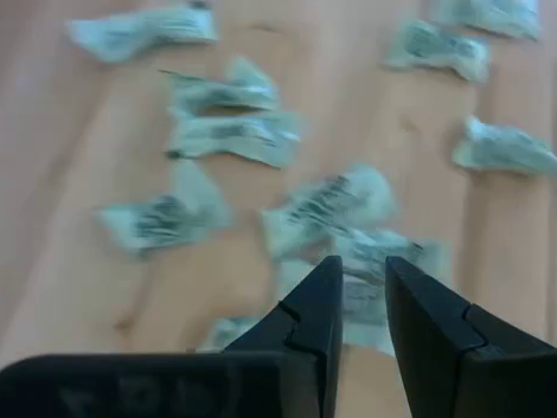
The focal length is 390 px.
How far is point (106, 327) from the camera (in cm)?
15.3
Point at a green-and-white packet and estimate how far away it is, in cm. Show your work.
Location: (173, 220)
Edge pixels: (118, 244), (215, 186)
Size in pixels = √((215 - 118)² + (244 - 186)²) = 113 px
Physical size ≈ 4.7 cm
Distance = focal length × physical size / size in pixels = 390 × 4.7 / 113 = 16.2 cm
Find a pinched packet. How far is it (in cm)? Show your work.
Location: (260, 136)
Edge pixels: (175, 129), (299, 141)
Size in pixels = √((299 - 175)² + (141 - 129)²) = 125 px
Physical size ≈ 5.3 cm
Distance = focal length × physical size / size in pixels = 390 × 5.3 / 125 = 16.5 cm
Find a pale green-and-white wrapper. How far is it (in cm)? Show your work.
Location: (428, 46)
Edge pixels: (392, 41), (488, 58)
Size in pixels = √((488 - 392)² + (58 - 41)²) = 97 px
Physical size ≈ 5.0 cm
Distance = focal length × physical size / size in pixels = 390 × 5.0 / 97 = 20.1 cm
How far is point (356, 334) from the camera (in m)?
0.15
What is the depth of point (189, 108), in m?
0.17
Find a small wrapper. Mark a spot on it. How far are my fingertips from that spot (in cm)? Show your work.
Where the fingertips would meet: at (372, 276), depth ≈ 10.9 cm
Small wrapper: at (335, 205), depth ≈ 17.1 cm
Forward = object depth - fingertip depth = 17.1 - 10.9 = 6.2 cm
Right of the fingertips ≈ -1.0 cm
Down from the fingertips ≈ -2.1 cm
Distance = √(forward² + right² + down²) = √(6.2² + (-1.0)² + (-2.1)²) = 6.6 cm
